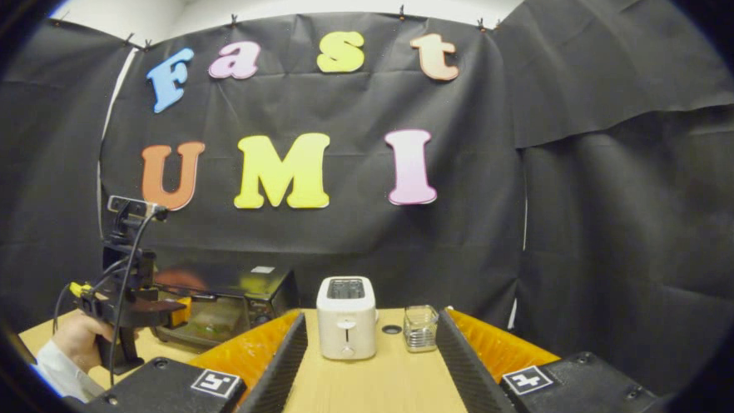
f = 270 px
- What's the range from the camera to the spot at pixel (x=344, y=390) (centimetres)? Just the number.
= 39.1
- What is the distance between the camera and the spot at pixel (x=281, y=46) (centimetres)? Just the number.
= 91.6
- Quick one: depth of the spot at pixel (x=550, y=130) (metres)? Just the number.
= 0.722
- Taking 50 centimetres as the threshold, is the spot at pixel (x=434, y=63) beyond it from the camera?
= yes
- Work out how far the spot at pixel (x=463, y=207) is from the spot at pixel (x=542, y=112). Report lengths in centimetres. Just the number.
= 50.4
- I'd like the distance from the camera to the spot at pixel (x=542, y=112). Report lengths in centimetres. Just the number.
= 74.8
